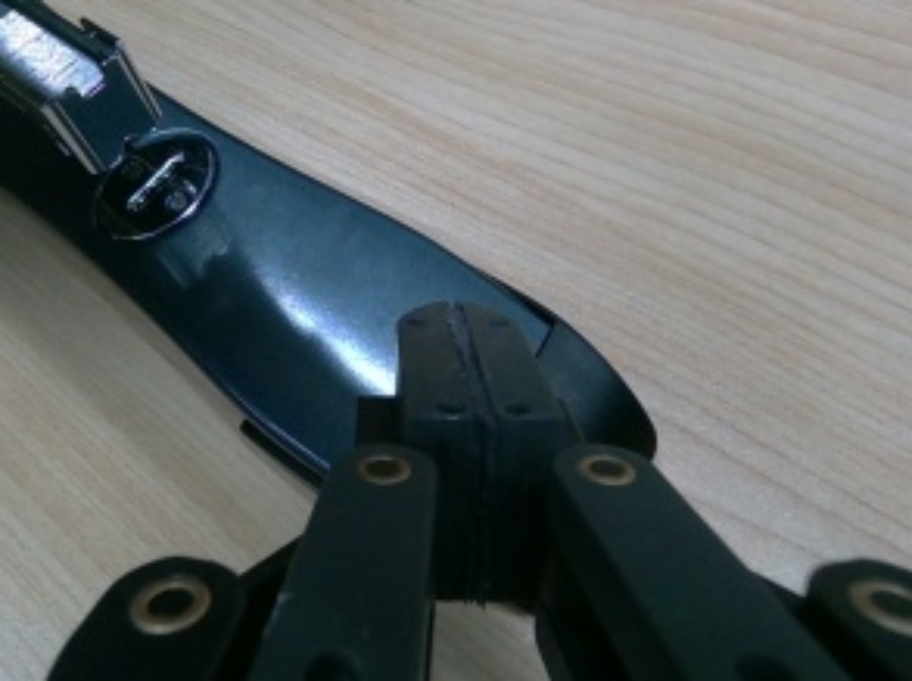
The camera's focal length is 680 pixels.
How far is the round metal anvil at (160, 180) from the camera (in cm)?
13.7
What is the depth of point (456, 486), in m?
0.072
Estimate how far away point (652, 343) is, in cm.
13.0
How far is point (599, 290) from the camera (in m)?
0.136
